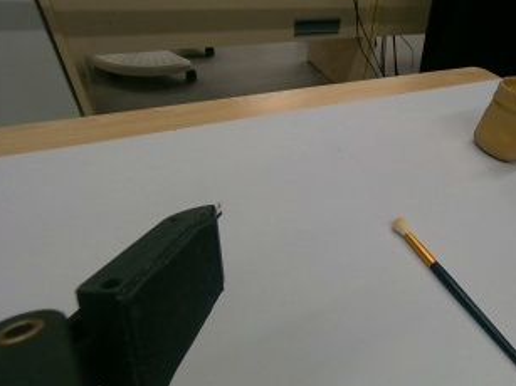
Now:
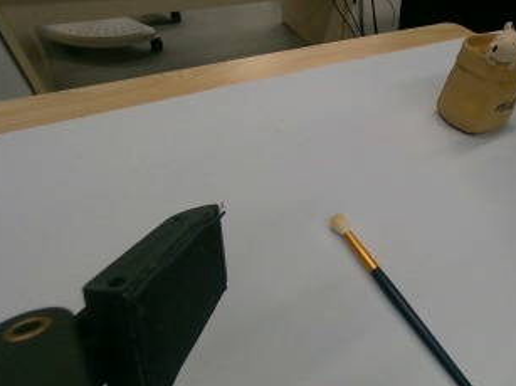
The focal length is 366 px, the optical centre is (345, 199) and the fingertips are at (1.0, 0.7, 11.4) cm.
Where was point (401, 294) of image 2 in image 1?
[459, 286]
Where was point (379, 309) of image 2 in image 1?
[439, 296]
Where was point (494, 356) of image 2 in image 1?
out of view
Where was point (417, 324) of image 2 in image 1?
[474, 310]
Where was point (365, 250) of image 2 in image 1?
[424, 248]
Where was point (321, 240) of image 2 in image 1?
[385, 239]
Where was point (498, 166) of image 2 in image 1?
out of view
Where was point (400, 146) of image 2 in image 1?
[444, 168]
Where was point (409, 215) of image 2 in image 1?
[457, 223]
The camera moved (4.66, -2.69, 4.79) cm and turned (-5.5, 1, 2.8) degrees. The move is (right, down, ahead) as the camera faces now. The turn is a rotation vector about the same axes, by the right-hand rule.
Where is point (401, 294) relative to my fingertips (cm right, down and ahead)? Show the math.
In image 1: (459, 286)
Lens distortion: small
With the camera's turn undone = (459, 286) rotated by (5.5, -1, -2.8) degrees = (453, 244)
Parallax in x = 453 - 401 = 52 px
Pixels from centre = 453 - 345 = 108 px
Depth = (focal length · move right - pixels from centre · move ahead) / parallax = (366 · 4.66 - 108 · 4.79) / 52 = (1705.56 - 517.32) / 52 = 1188.24 / 52 = 22.9 cm
Right of the camera = (x - centre x) · depth / focal length = (401 - 345) · 22.9 / 366 = 3.5 cm
Down from the camera = (y - centre y) · depth / focal length = (294 - 199) · 22.9 / 366 = 5.9 cm
From the fingertips = (right, down, depth) - fingertips = (3.5, 5.9, 22.9) - (1.0, 0.7, 11.4) = (2.5, 5.2, 11.5) cm
Is that point where the fingertips would close? no
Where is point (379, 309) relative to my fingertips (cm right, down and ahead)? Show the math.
In image 1: (439, 296)
Lens distortion: small
With the camera's turn undone = (439, 296) rotated by (5.5, -1, -2.8) degrees = (434, 255)
Parallax in x = 434 - 379 = 55 px
Pixels from centre = 434 - 345 = 89 px
Depth = (focal length · move right - pixels from centre · move ahead) / parallax = (366 · 4.66 - 89 · 4.79) / 55 = (1705.56 - 426.31) / 55 = 1279.25 / 55 = 23.3 cm
Right of the camera = (x - centre x) · depth / focal length = (379 - 345) · 23.3 / 366 = 2.2 cm
Down from the camera = (y - centre y) · depth / focal length = (309 - 199) · 23.3 / 366 = 7.0 cm
From the fingertips = (right, down, depth) - fingertips = (2.2, 7.0, 23.3) - (1.0, 0.7, 11.4) = (1.2, 6.3, 11.9) cm
Is that point where the fingertips would close? no
